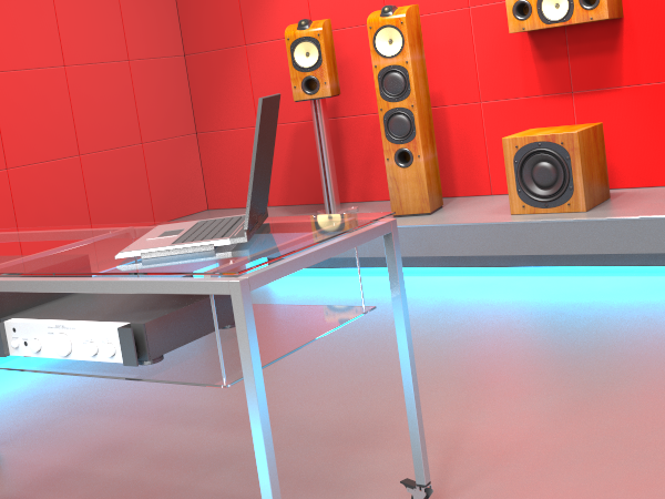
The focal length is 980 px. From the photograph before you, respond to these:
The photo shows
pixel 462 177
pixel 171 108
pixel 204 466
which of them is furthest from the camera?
pixel 171 108

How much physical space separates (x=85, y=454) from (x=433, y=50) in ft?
10.2

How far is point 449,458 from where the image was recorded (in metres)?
2.54

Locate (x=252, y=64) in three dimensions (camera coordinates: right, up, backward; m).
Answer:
(-0.49, 1.12, -5.92)

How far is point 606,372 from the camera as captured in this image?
301 cm

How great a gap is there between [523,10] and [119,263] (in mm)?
3492

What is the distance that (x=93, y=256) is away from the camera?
209cm

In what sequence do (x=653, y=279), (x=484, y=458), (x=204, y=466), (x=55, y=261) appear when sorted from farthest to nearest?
(x=653, y=279), (x=204, y=466), (x=484, y=458), (x=55, y=261)

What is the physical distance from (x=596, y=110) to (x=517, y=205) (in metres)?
0.74

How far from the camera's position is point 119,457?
113 inches

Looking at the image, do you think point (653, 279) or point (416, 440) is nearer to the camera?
point (416, 440)

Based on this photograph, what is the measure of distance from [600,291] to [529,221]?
50 cm

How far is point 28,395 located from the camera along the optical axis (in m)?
3.63

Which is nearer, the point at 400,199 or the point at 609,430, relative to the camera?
the point at 609,430

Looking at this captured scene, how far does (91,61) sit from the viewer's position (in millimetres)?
5545

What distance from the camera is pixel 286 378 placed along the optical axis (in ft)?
11.1

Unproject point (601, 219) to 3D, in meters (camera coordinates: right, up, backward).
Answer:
(1.13, 0.13, -4.14)

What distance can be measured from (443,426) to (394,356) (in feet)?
2.40

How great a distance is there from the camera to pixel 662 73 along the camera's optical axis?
4629mm

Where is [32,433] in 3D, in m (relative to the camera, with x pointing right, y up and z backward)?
(-0.96, -0.59, -3.20)

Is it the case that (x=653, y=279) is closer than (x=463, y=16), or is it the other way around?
(x=653, y=279)

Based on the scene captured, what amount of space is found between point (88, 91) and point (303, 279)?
1706 millimetres

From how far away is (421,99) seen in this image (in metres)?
4.85
